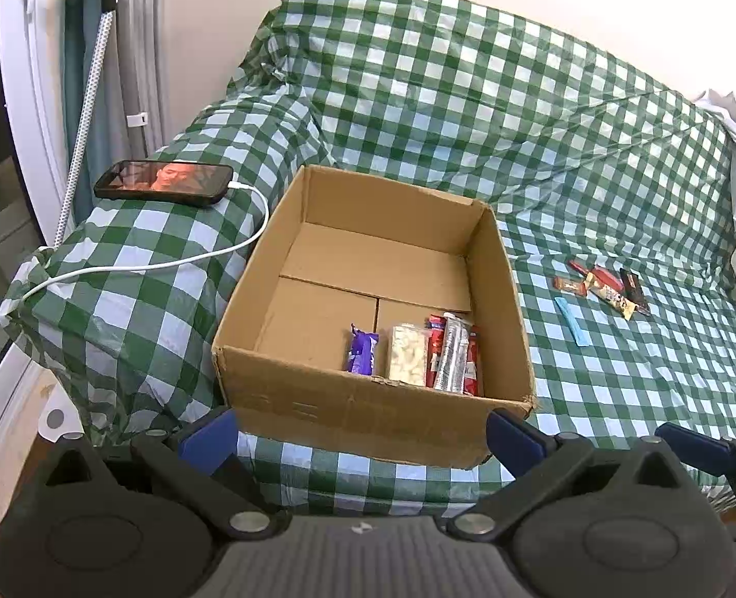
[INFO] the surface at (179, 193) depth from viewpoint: 37 cm
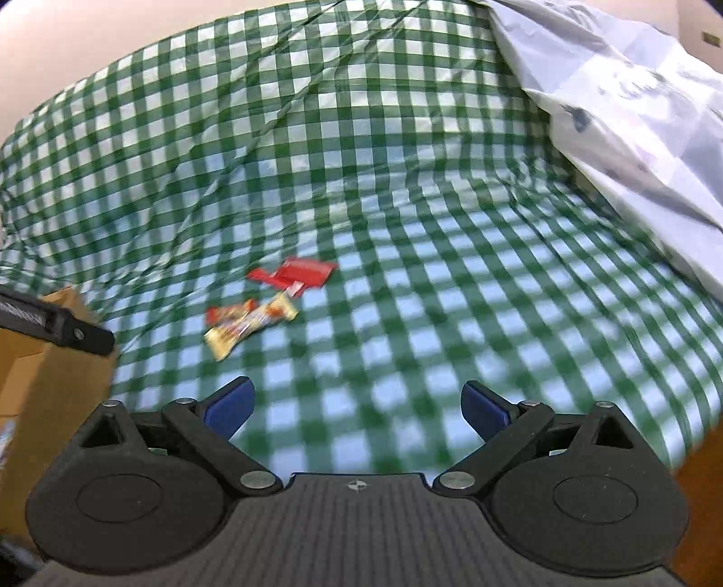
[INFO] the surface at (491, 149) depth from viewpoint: 64 cm
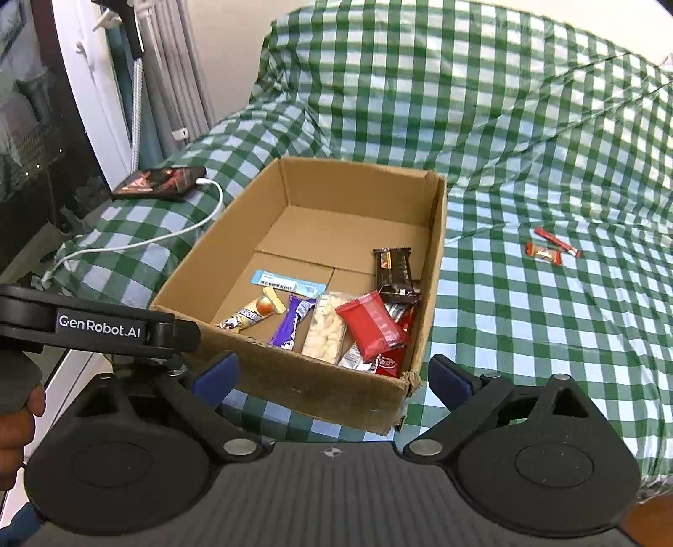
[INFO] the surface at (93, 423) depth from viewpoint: 5 cm
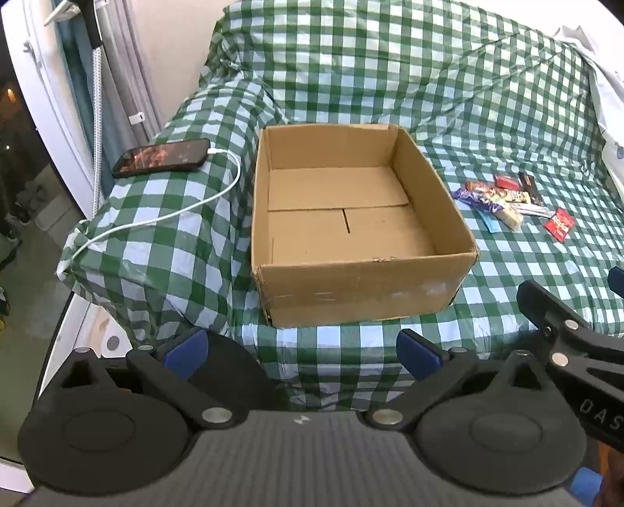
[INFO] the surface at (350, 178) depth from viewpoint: 57 cm
